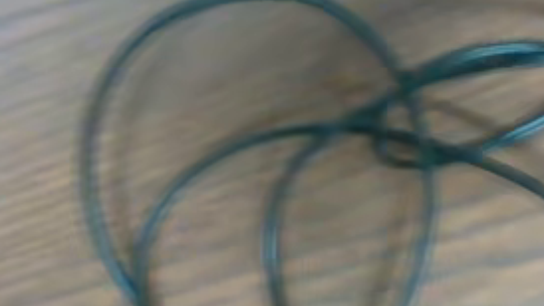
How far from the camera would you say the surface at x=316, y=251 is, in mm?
263
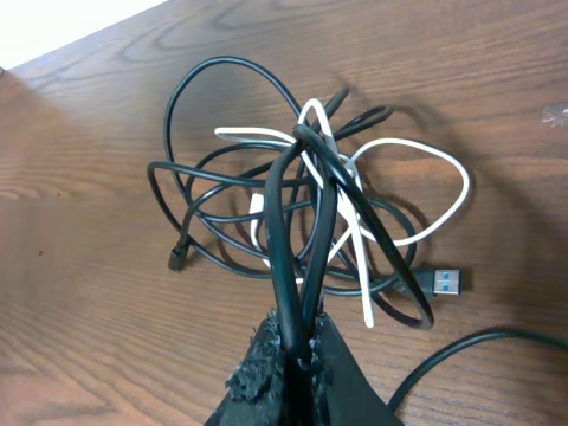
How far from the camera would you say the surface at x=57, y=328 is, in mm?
356
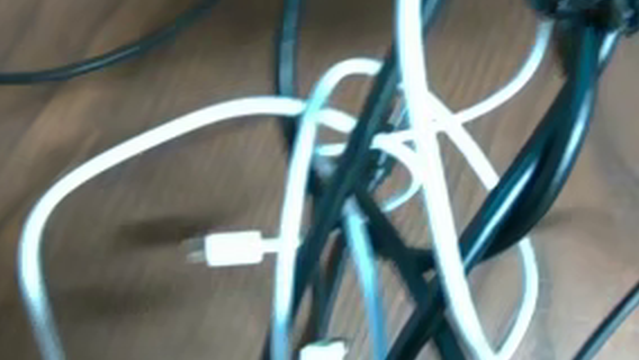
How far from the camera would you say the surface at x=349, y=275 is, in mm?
279
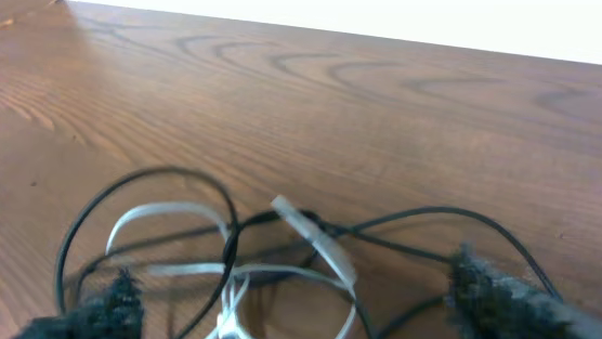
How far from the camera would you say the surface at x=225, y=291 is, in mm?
272
